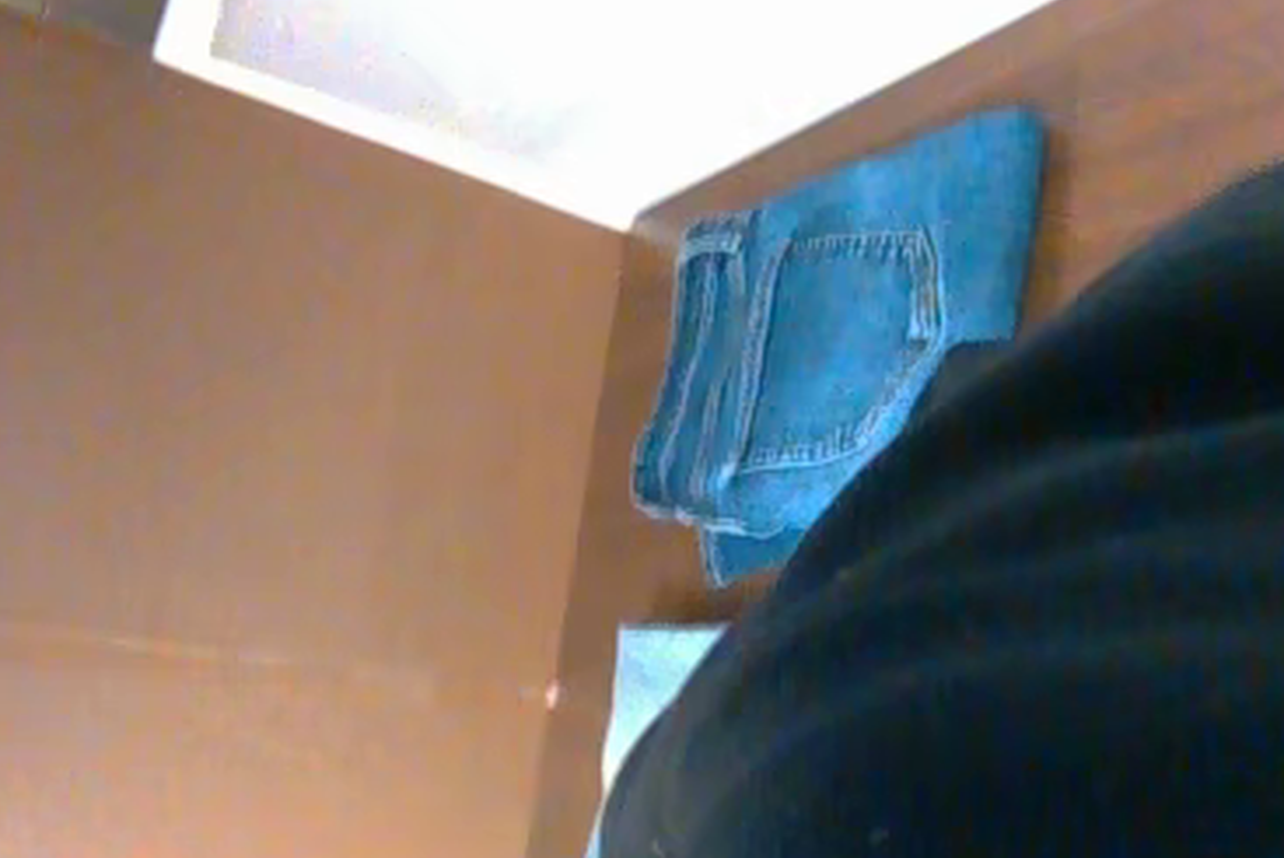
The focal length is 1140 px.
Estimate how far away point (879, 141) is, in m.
0.73
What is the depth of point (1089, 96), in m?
0.58
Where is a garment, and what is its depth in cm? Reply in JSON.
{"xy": [862, 274], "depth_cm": 62.5}
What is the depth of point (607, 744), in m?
0.82
